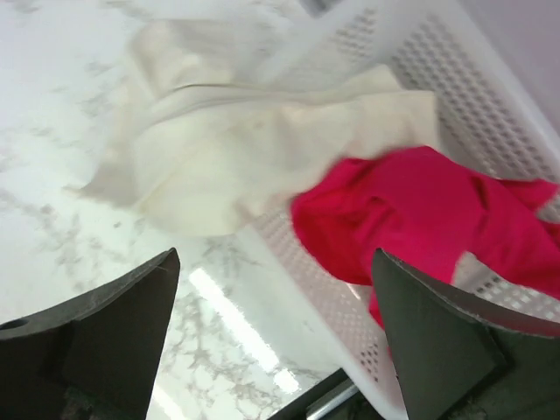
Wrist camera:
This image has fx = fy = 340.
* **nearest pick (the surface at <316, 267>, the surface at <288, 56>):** surface at <288, 56>
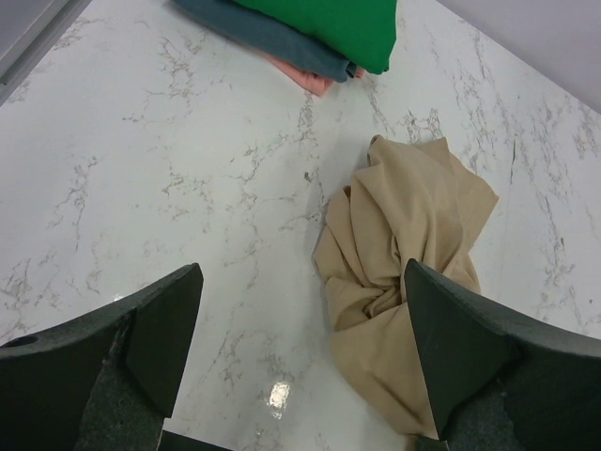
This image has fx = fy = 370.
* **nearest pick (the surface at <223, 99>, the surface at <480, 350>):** surface at <480, 350>
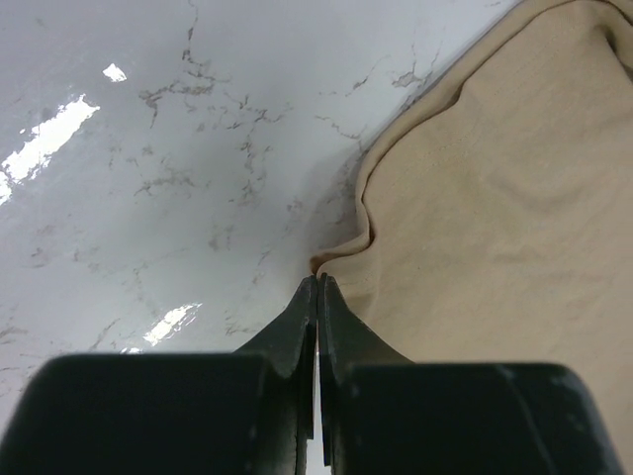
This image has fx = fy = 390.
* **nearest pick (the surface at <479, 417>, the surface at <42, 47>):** surface at <479, 417>
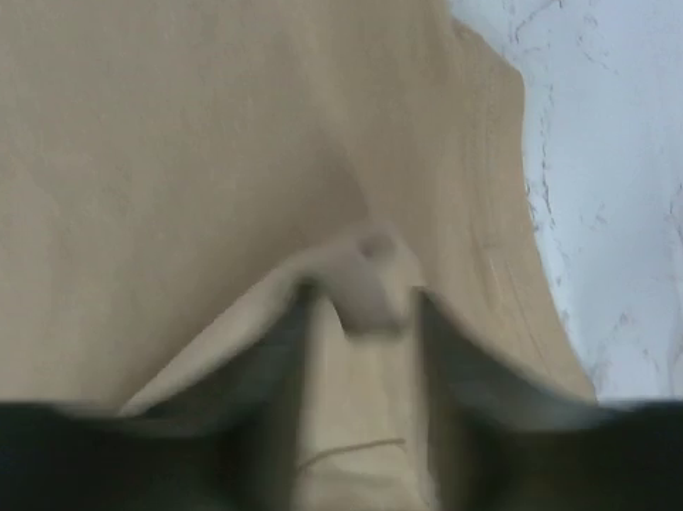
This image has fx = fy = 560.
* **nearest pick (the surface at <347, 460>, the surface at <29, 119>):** surface at <29, 119>
